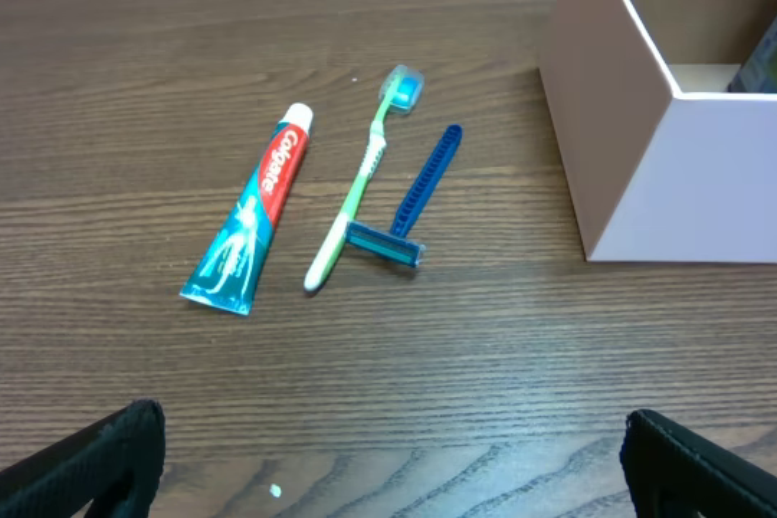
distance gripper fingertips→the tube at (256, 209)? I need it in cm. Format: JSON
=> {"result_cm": 18.6}
